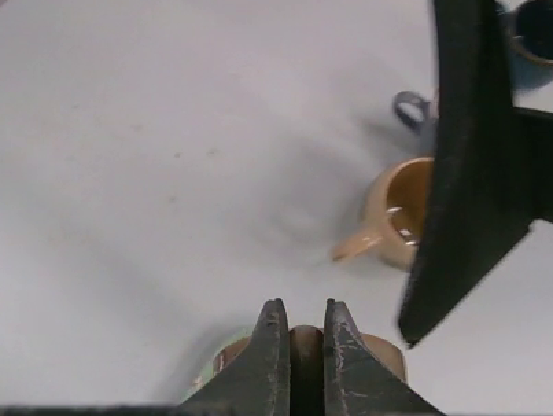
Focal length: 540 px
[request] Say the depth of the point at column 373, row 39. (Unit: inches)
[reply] around 23.2 inches
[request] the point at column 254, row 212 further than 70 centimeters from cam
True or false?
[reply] false
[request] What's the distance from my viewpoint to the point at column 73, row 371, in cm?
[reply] around 48.1 centimeters
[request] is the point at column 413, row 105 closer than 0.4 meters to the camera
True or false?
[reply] false
